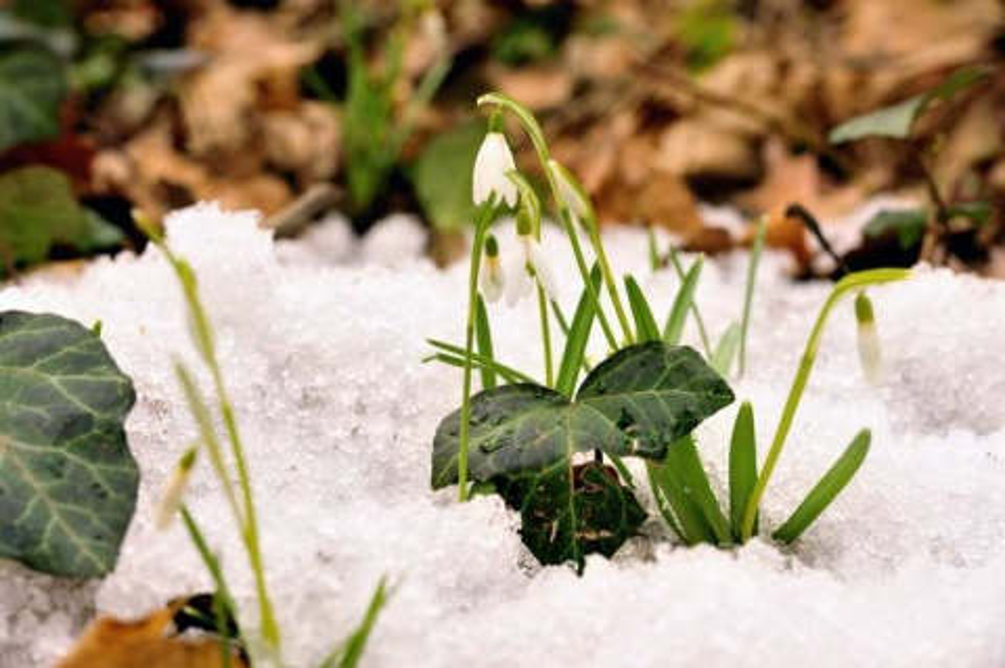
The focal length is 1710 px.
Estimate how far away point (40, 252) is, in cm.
59.8
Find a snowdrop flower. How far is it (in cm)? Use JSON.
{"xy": [495, 166], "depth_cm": 38.4}
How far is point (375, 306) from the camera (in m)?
0.50
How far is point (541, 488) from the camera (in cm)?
38.5
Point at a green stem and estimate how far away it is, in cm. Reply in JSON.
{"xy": [470, 348], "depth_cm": 38.7}
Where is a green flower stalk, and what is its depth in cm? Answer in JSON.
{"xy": [805, 380], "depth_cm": 37.0}
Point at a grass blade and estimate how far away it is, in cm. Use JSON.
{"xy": [750, 290], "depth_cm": 50.7}
